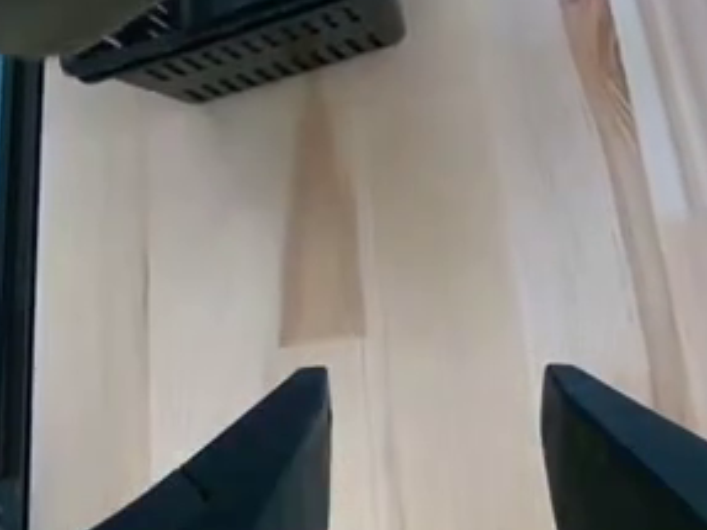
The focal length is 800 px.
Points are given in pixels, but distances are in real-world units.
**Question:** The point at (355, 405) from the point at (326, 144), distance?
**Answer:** 90 mm

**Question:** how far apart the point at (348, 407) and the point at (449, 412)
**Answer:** 32 mm

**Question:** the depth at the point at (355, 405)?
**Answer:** 249 mm

